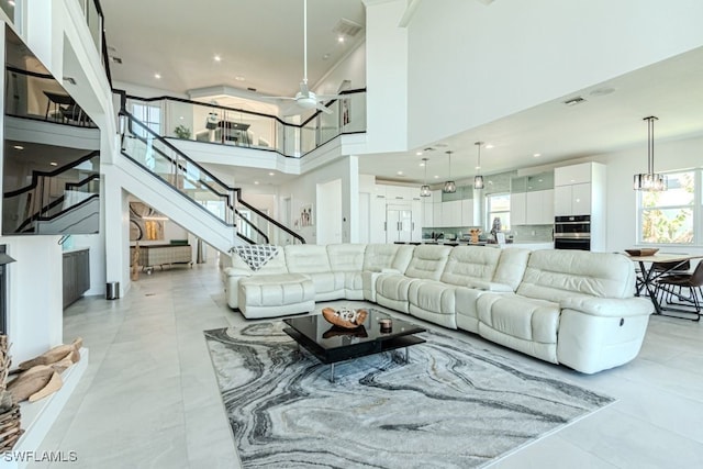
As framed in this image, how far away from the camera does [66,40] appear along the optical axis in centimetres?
285

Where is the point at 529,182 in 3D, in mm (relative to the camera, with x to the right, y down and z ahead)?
(4556, -1318, 8328)

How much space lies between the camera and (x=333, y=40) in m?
8.07

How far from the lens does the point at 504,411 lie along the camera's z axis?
216cm

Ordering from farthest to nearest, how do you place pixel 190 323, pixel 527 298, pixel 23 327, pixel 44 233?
pixel 190 323 > pixel 527 298 > pixel 23 327 > pixel 44 233

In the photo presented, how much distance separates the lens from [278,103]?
11.4 metres

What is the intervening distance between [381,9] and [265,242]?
5.61 meters

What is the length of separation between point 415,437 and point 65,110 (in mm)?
3202

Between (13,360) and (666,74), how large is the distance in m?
6.42

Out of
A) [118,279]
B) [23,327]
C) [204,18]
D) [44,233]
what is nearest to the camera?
[44,233]

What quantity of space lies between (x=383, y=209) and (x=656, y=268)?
5.95m

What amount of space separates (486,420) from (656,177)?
16.2 feet

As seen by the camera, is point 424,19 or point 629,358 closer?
point 629,358

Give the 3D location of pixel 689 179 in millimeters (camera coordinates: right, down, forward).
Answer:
(6207, -1009, 5996)

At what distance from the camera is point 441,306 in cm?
400

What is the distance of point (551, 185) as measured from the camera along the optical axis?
7797 millimetres

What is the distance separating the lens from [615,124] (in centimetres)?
510

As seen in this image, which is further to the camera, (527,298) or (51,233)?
(527,298)

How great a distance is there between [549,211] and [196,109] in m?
9.20

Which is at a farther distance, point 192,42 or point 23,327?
point 192,42

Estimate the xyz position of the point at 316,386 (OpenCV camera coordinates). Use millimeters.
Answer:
(-268, 1176, 2531)

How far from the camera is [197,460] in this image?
67.4 inches

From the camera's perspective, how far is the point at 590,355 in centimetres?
261
